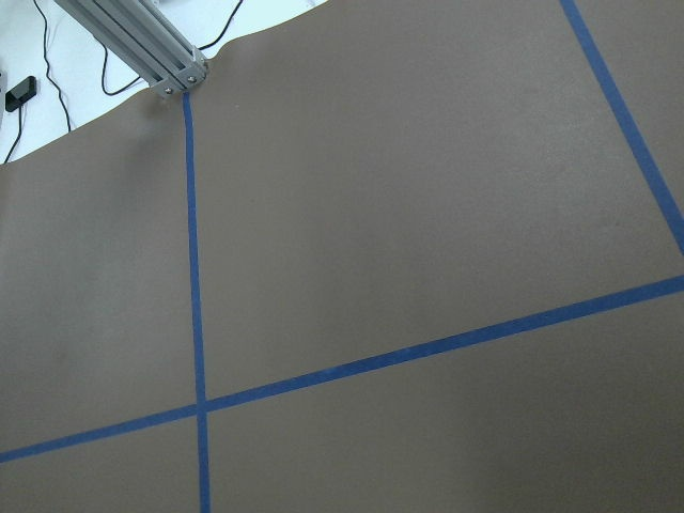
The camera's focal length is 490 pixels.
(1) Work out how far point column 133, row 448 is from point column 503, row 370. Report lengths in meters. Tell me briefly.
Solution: Close to 0.334 m.
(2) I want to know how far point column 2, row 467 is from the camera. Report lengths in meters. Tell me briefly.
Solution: Looks like 0.504 m.
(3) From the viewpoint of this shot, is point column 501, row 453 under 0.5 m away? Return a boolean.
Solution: True
